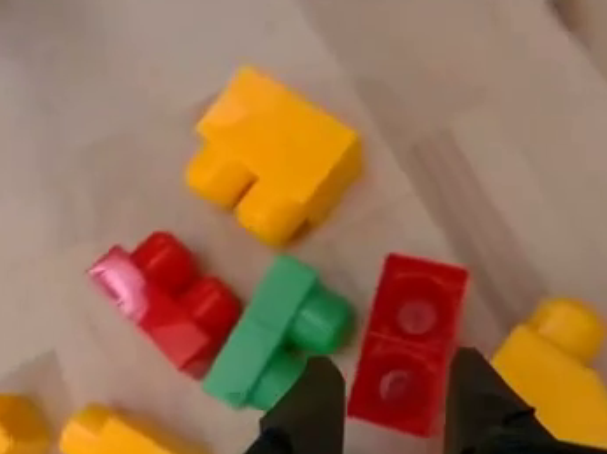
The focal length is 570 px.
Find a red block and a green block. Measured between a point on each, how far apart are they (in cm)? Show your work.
Red block: at (407, 351), depth: about 20.6 cm
Green block: at (295, 319), depth: about 22.4 cm
Offset in the image plane: about 4.2 cm
Depth offset = 22.4 - 20.6 = 1.8 cm
Straight-line distance = sqrt(offset in the image plane^2 + depth offset^2) = sqrt(4.2^2 + 1.8^2) = 4.6 cm
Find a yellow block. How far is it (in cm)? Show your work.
Location: (274, 165)
Opposite edges: (207, 113), (334, 204)
Size in pixels = sqrt((334 - 207)^2 + (204 - 113)^2) = 156 px
True size: about 6.9 cm
Depth = focal length * true size / size in pixels = 570 * 6.9 / 156 = 25.2 cm
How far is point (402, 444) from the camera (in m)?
0.23
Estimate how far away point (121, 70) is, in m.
0.30
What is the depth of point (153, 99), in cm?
29.3
